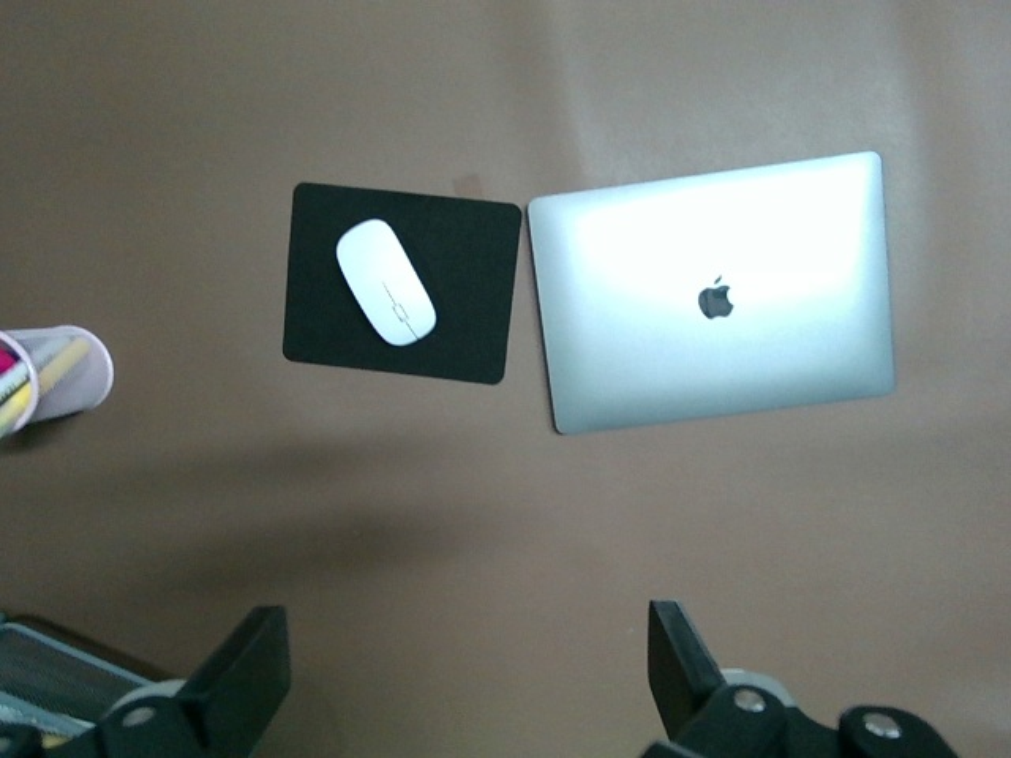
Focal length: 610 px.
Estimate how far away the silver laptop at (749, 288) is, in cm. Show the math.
Physical size ≈ 30.3 cm
Endpoints: (540, 315), (887, 272)
Size in the image = √((887 - 540)² + (315 - 272)²) = 350 px
Distance = focal length · physical size / size in the image = 610 · 30.3 / 350 = 52.8 cm
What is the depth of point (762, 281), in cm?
53.3
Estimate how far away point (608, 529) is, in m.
0.571
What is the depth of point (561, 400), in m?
0.554
